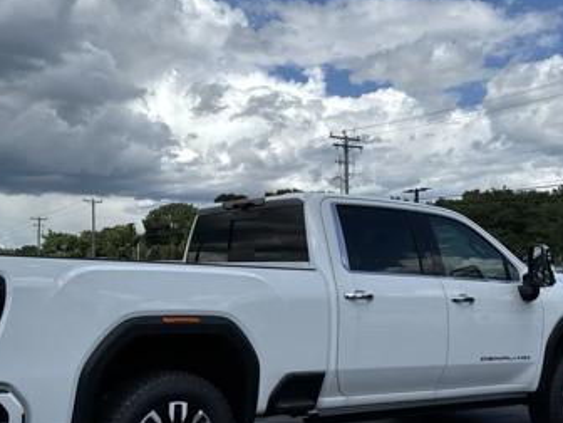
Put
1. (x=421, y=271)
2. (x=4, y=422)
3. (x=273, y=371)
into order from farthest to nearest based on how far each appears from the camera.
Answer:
(x=421, y=271) > (x=273, y=371) > (x=4, y=422)

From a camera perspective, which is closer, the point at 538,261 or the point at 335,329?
the point at 335,329

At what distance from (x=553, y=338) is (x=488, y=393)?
2.79 feet

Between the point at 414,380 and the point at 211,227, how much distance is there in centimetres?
202

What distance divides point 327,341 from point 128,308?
141 cm

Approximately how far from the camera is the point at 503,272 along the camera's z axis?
6.31m

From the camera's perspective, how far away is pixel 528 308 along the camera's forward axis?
6340 millimetres

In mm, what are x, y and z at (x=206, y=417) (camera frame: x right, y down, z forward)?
(-424, 1167, 4465)

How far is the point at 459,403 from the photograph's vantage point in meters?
5.87

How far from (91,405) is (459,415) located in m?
5.16

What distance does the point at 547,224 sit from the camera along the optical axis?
7127cm

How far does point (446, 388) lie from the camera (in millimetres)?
5796

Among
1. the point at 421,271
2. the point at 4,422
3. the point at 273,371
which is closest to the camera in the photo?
the point at 4,422

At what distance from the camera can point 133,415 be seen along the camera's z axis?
13.7 feet

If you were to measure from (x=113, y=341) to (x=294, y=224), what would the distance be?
182 centimetres

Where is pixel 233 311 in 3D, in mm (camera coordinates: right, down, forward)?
(-275, 576, 4564)

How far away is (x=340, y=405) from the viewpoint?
5127 mm

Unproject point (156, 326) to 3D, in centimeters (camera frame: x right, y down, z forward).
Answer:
(-67, 62, 427)

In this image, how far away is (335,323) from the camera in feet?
16.6

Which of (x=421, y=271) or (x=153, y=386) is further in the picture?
(x=421, y=271)

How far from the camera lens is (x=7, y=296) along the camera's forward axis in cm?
382

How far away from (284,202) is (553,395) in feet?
9.26
